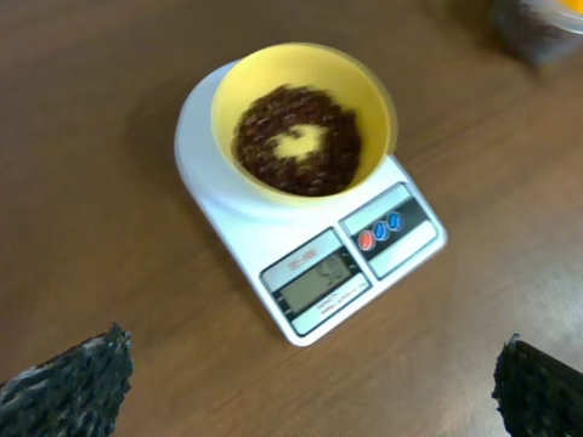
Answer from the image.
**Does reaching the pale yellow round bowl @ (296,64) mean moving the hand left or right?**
left

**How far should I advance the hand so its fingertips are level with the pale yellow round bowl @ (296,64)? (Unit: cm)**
24.4 centimetres

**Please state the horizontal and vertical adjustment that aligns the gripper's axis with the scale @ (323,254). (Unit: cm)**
0.3 centimetres right; 8.3 centimetres down

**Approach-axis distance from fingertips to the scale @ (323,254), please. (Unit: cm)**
18.6 centimetres

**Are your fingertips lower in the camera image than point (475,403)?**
no

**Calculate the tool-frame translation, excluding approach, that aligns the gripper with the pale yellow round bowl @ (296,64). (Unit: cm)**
1.7 centimetres left; 4.6 centimetres up

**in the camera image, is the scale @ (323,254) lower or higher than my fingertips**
higher

